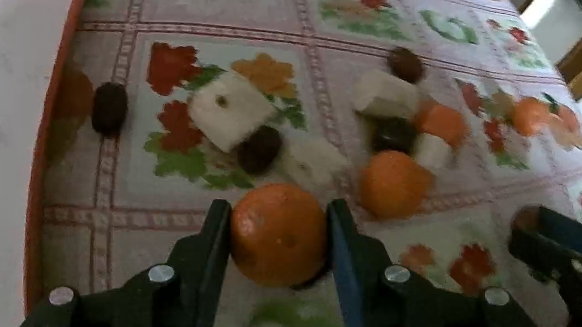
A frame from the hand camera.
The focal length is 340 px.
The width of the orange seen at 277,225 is 3.1cm.
